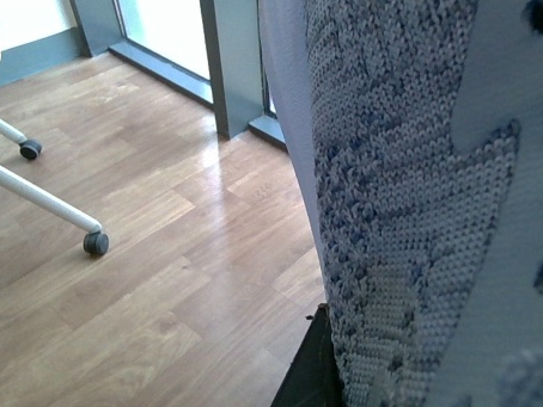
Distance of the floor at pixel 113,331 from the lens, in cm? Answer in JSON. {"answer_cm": 93.0}
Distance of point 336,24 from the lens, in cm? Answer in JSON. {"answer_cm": 7.8}
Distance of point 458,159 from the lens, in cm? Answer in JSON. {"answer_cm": 6.2}
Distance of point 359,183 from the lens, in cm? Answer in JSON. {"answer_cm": 7.5}
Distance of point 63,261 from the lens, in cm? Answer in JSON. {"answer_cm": 108.1}
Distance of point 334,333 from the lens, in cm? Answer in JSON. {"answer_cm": 8.1}
